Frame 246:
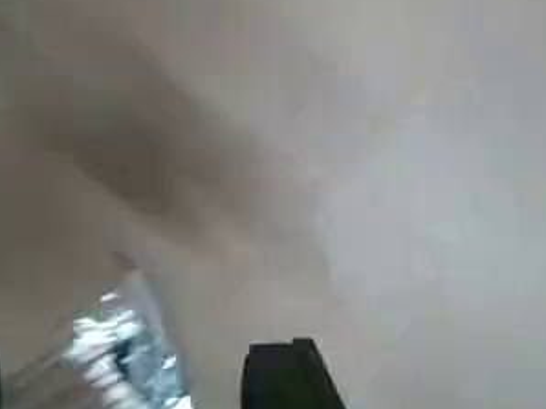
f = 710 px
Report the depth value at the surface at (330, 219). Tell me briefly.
That's 25.9 cm.
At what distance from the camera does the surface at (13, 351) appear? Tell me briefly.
The camera is 26.2 cm from the surface at (13, 351).
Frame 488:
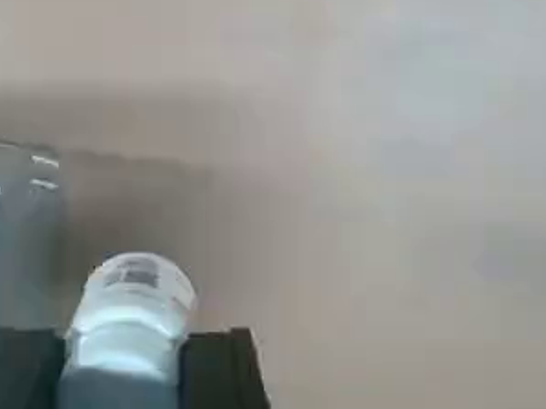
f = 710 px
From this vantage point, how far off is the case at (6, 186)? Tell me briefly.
Roughly 34.6 cm.
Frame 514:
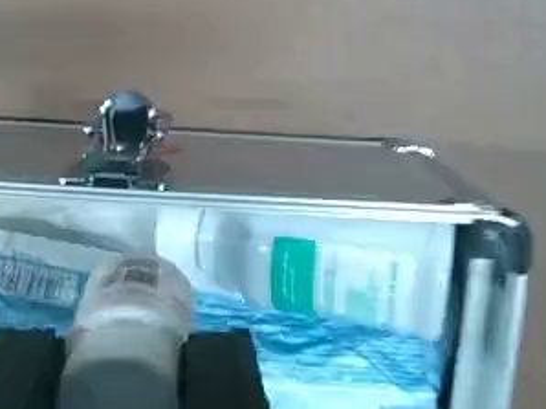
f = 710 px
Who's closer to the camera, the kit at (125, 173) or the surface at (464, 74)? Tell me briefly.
Looks like the kit at (125, 173).
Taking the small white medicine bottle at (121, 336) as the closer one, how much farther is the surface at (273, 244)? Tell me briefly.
It's 10.4 cm deeper.
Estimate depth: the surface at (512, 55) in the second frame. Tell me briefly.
I'd say 38.9 cm.
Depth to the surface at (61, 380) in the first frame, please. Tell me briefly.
About 26.6 cm.
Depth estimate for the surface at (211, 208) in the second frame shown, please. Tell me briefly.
I'd say 39.3 cm.
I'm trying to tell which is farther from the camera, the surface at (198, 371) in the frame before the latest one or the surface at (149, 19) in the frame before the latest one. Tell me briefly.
The surface at (149, 19) in the frame before the latest one, it's more distant.
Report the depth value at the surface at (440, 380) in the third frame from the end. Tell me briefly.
I'd estimate 27.6 cm.
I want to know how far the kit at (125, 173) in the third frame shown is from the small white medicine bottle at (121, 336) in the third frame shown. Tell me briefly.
9.6 cm or so.
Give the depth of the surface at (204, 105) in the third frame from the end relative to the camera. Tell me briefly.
Around 24.6 cm.
